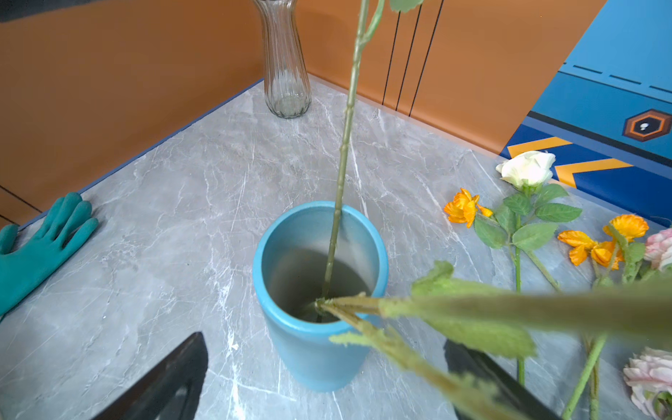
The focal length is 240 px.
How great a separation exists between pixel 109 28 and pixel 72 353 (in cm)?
47.8

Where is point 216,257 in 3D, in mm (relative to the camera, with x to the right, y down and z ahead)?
(-180, 66, 358)

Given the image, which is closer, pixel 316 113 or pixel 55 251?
pixel 55 251

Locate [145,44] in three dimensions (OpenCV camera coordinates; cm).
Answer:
(-36.9, -30.0, 44.8)

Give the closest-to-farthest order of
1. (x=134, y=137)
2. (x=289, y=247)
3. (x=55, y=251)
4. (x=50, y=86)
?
(x=289, y=247)
(x=55, y=251)
(x=50, y=86)
(x=134, y=137)

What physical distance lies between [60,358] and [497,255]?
588 mm

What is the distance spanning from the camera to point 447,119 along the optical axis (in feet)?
1.766

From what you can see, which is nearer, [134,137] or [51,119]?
[51,119]

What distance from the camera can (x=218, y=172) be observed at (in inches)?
17.69

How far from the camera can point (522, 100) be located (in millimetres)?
438

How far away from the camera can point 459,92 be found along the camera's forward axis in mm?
490

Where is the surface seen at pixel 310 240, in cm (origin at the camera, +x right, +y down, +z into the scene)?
(-1.8, 1.9, 16.8)

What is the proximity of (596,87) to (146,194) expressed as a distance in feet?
2.422

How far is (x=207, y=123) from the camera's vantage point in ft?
1.727

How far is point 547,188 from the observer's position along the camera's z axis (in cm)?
39.4

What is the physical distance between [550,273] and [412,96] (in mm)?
398

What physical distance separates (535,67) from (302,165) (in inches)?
16.15

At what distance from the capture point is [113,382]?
0.891 ft

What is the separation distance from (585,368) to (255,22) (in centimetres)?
84.7

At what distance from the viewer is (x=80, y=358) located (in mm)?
283

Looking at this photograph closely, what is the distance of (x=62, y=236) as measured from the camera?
0.348 meters

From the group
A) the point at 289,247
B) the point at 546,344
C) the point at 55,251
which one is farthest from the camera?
the point at 55,251

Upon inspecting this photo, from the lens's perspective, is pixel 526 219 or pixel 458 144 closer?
pixel 526 219
